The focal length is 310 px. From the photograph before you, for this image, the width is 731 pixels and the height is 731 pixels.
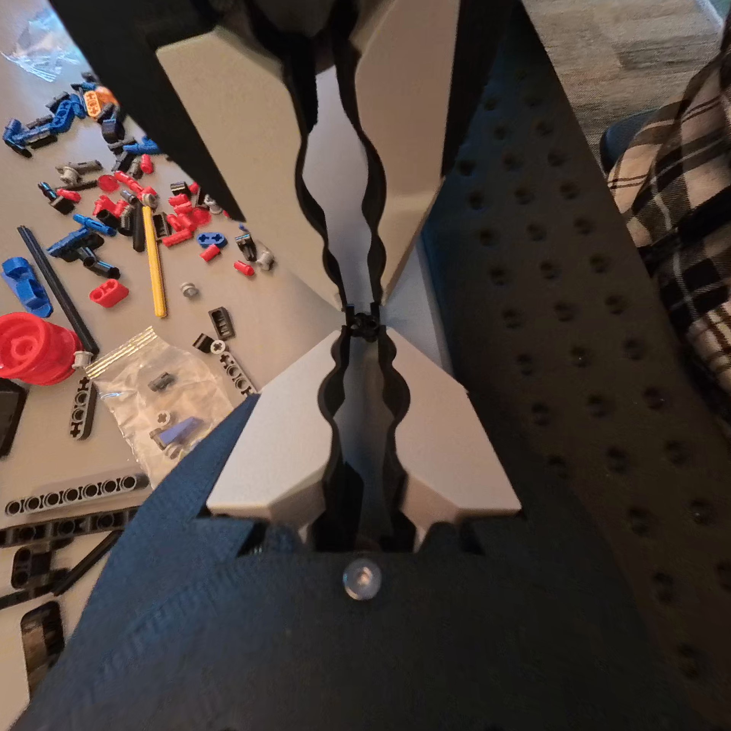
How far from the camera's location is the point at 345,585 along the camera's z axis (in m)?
0.049

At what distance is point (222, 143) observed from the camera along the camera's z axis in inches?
3.06

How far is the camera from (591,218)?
152 mm

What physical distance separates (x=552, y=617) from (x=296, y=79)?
0.123 meters

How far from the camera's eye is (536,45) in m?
0.187

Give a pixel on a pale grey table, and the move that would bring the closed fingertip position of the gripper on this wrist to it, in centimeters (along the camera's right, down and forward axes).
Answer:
[276, 300], offset (-4.7, -1.9, 1.2)

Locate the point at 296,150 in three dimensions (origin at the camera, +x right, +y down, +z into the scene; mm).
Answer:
(-18, -57, 82)

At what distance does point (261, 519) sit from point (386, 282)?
0.317 ft

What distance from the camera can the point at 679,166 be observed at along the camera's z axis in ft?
0.484

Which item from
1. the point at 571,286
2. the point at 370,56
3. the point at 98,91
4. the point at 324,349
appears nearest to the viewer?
the point at 370,56

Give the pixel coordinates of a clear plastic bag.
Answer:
(158, 395)

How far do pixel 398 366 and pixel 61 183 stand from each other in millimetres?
240

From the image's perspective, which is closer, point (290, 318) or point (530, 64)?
point (290, 318)

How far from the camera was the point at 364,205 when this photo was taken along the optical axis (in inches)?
4.40

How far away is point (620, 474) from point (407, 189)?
0.132 m

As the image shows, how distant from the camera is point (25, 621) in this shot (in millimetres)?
119

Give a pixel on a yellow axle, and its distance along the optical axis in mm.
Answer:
(154, 261), 166 mm

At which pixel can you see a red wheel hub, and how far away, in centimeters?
(33, 348), 14.7 centimeters

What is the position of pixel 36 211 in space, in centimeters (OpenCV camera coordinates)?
(-19.4, -9.1, 18.1)

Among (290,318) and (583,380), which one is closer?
(583,380)

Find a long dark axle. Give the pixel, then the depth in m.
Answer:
[57, 291], 0.162 m

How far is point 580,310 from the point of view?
0.139m
